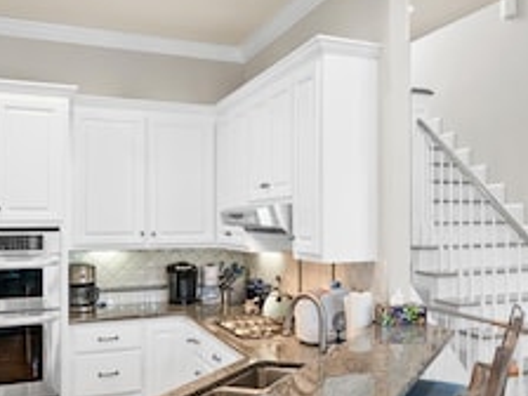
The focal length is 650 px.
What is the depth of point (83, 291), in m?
4.93
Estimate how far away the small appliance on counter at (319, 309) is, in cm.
339.3
